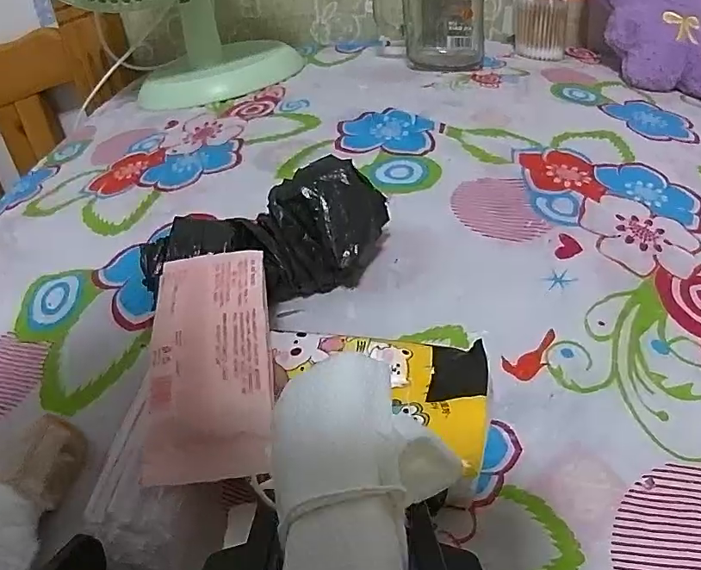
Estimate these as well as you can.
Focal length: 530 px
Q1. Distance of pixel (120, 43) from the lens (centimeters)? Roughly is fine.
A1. approximately 58 centimeters

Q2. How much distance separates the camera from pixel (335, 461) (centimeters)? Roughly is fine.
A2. approximately 9 centimeters

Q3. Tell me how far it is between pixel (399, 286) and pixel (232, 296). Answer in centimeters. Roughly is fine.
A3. approximately 8 centimeters

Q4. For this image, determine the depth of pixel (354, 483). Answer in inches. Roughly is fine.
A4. approximately 3 inches

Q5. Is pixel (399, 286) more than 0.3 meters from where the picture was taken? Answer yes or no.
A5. no

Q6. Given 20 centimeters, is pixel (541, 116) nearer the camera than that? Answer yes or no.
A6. no

